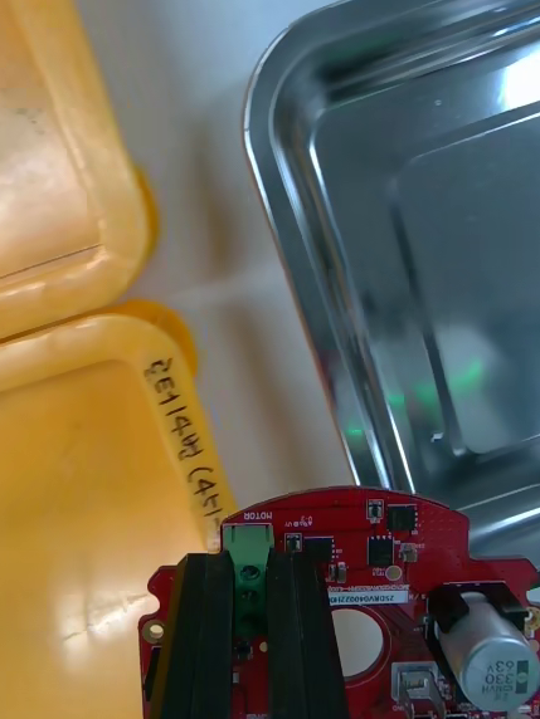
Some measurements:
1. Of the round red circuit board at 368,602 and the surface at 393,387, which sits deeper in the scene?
The surface at 393,387 is further.
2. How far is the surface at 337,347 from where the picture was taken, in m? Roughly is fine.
0.20 meters.
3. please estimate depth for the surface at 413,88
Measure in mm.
The camera is 196 millimeters from the surface at 413,88.
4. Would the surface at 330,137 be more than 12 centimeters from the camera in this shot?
Yes
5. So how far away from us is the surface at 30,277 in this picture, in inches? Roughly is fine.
It's roughly 6 inches from the lens.
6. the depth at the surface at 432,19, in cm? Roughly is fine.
17 centimeters.
